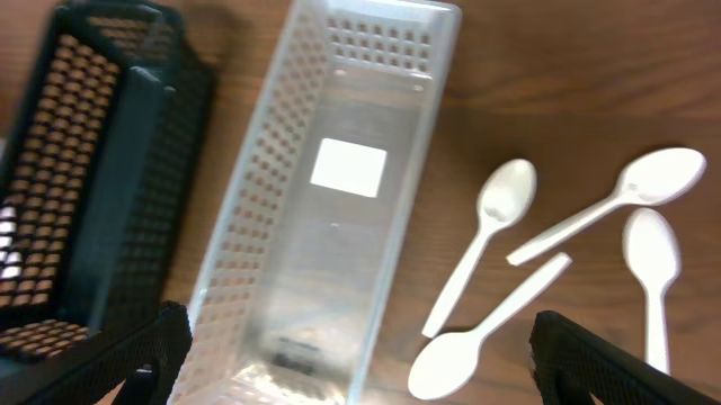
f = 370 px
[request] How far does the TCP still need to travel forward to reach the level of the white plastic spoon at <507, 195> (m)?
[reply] roughly 0.212m
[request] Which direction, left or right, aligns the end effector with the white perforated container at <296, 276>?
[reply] left
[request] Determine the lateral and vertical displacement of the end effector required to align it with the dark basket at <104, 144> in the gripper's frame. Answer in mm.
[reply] left: 263mm, down: 31mm
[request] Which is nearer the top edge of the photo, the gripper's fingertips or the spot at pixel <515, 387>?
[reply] the gripper's fingertips
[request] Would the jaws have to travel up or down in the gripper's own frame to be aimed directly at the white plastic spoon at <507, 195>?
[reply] down
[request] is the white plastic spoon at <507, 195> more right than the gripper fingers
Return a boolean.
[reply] true
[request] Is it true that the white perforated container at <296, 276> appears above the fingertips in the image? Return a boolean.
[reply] true
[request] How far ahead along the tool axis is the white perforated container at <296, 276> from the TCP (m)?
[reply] roughly 0.199m
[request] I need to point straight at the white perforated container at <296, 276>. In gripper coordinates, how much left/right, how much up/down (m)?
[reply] left: 0.055m, down: 0.127m
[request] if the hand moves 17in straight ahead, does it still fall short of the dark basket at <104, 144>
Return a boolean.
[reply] false
